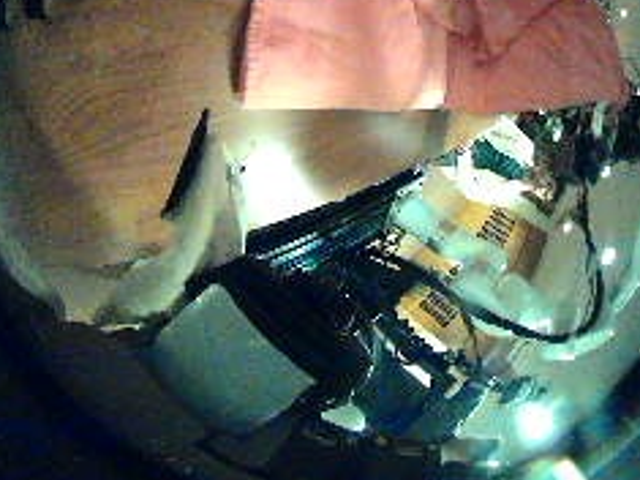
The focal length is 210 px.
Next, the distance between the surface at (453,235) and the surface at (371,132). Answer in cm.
37
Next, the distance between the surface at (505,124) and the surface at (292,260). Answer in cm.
141
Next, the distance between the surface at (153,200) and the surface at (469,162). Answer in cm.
133
